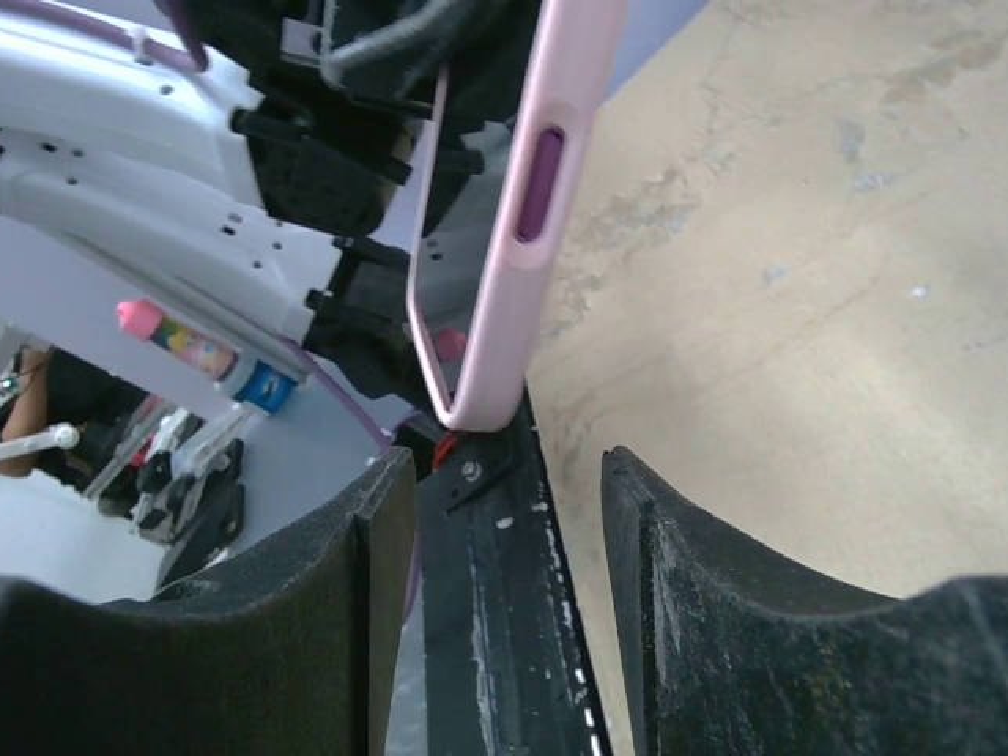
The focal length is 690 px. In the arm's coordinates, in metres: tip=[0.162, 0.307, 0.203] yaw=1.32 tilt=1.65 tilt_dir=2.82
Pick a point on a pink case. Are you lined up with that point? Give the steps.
Pink case: pixel (578, 30)
Spot straight below the gripper: (507, 458)
Error right in the picture ≈ 0.066 m
Error up in the picture ≈ 0.007 m
Picture right, in the arm's axes = (cos(yaw), sin(yaw)) = (cos(1.32), sin(1.32)) = (0.248, 0.969)
Picture up, in the arm's axes = (-sin(yaw), cos(yaw)) = (-0.969, 0.248)
Move = error right · picture right + error up · picture up = 0.066 · (0.248, 0.969) + 0.007 · (-0.969, 0.248) = (0.010, 0.066) m
Goal = tip + move = (0.162, 0.307) + (0.010, 0.066) = (0.172, 0.373) m
Length of the move = √(0.010² + 0.066²) = 0.067 m
Lined up (within 0.02 m)? 0.067 ≥ 0.02, so no
